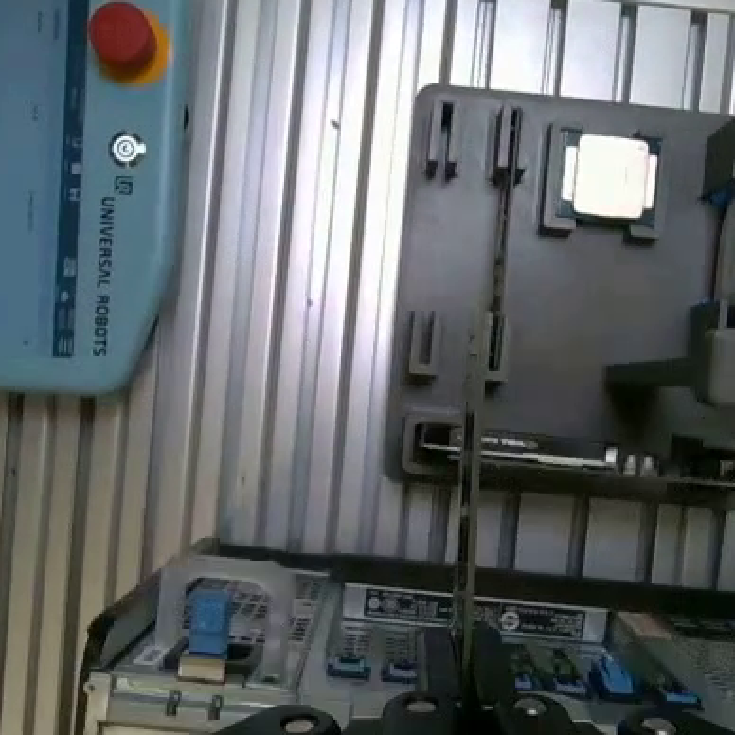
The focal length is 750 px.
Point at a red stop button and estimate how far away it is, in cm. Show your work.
Position in the image: (122, 36)
Edges: (93, 48), (149, 26)
Size in pixels = sqrt((149 - 93)^2 + (48 - 26)^2) = 60 px
Physical size ≈ 2.8 cm
Distance from the camera = focal length * physical size / size in pixels = 750 * 2.8 / 60 = 35.0 cm
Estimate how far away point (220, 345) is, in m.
0.411
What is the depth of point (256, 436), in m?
0.413
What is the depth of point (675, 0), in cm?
41.2
